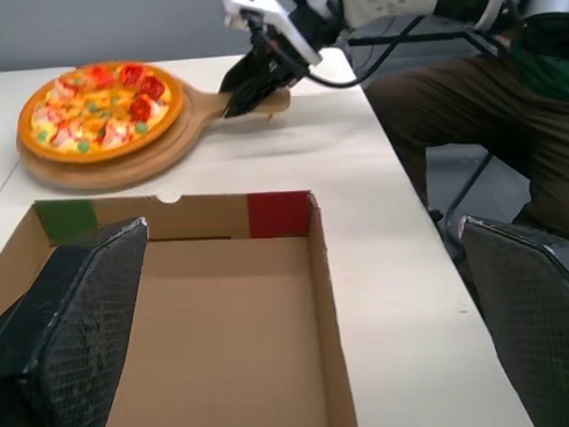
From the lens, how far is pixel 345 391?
22.6cm

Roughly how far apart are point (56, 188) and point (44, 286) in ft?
1.302

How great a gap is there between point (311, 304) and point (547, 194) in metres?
0.784

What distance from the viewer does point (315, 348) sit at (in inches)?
11.29

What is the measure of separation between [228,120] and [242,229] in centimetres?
19.1

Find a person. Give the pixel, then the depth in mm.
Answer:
[541,108], 929 mm

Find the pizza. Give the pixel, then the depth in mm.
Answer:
(100, 108), 453 mm

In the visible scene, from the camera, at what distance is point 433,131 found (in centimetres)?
106.3

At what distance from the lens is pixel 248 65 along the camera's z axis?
44.0 cm

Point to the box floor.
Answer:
(219, 351)

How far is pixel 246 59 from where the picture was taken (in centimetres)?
43.9

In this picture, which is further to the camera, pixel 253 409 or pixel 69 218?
pixel 69 218

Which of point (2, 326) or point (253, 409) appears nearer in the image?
point (2, 326)

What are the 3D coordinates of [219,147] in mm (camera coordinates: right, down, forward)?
(-67, -67, 460)

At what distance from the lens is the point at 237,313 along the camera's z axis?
0.307 m

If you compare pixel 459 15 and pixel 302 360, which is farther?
pixel 459 15

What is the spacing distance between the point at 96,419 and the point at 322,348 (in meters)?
0.223

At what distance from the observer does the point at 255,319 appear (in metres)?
0.304

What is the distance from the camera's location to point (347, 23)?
40.6 centimetres

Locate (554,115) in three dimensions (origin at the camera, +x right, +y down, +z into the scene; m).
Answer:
(0.538, -0.196, 0.913)
